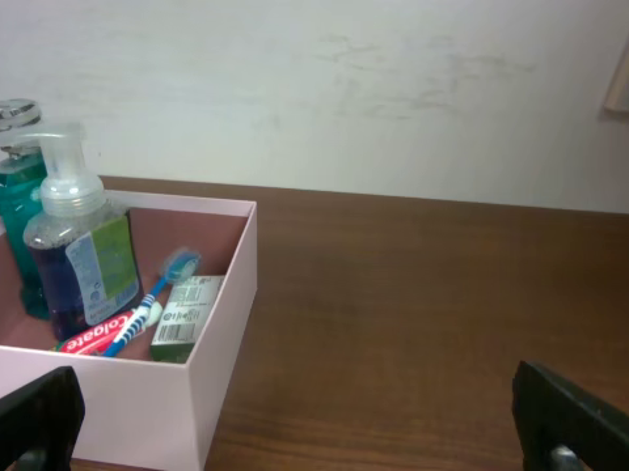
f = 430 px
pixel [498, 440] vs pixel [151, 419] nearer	pixel [151, 419]
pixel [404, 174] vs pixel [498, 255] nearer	pixel [498, 255]
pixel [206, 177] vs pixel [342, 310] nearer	pixel [342, 310]
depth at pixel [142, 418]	22 centimetres
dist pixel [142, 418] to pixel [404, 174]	49 centimetres
